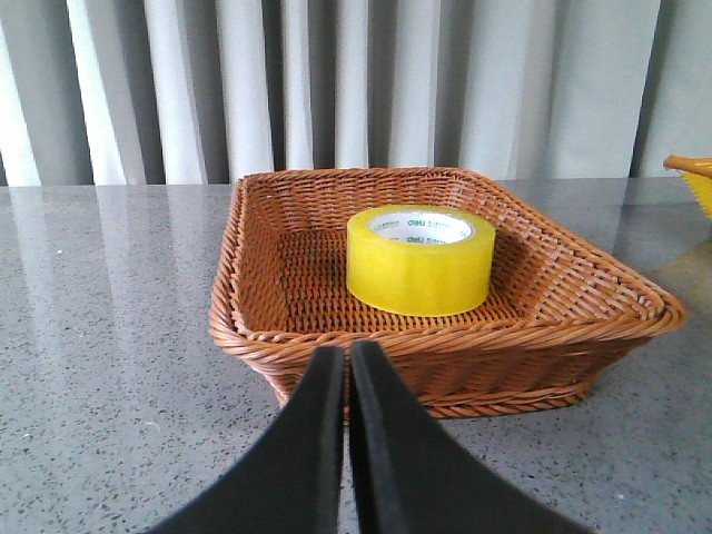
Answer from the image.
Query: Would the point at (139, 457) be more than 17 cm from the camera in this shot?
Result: Yes.
